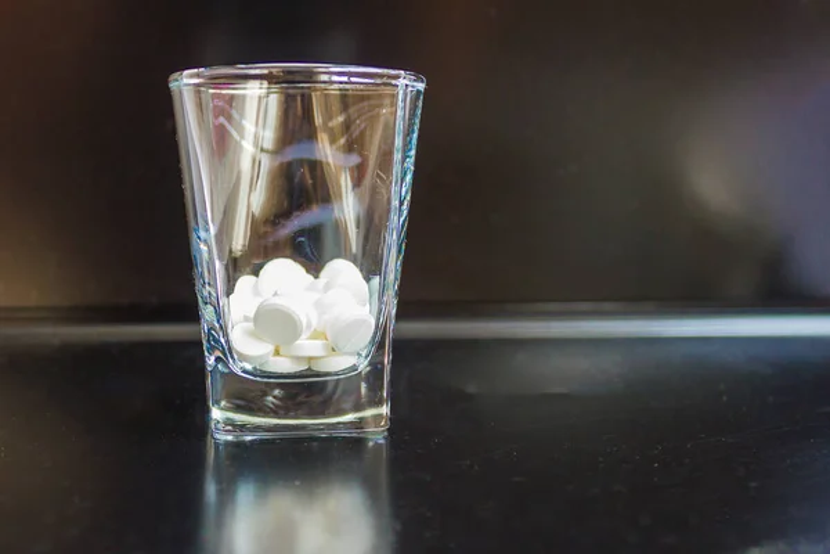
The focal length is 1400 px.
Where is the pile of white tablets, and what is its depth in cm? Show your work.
Pixel: (300, 317)
Edges: (231, 323), (368, 312)
Size in the image = √((368 - 231)² + (323 - 312)²) = 137 px
Physical size ≈ 2.7 cm
Depth = focal length · physical size / size in the image = 1400 · 2.7 / 137 = 27.6 cm
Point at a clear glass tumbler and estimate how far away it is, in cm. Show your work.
Pixel: (298, 238)
Edges: (298, 64), (298, 432)
Size in the image = 432 - 64 = 368 px
Physical size ≈ 7.2 cm
Depth = focal length · physical size / size in the image = 1400 · 7.2 / 368 = 27.4 cm
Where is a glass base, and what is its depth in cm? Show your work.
Pixel: (298, 403)
Edges: (210, 406), (388, 402)
Size in the image = √((388 - 210)² + (406 - 402)²) = 178 px
Physical size ≈ 3.4 cm
Depth = focal length · physical size / size in the image = 1400 · 3.4 / 178 = 26.7 cm
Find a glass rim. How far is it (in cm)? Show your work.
Pixel: (292, 76)
Edges: (170, 76), (425, 79)
Size in the image = √((425 - 170)² + (79 - 76)²) = 255 px
Physical size ≈ 4.8 cm
Depth = focal length · physical size / size in the image = 1400 · 4.8 / 255 = 26.4 cm
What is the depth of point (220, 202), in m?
0.27
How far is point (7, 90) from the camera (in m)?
0.35
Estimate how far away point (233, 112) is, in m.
0.27
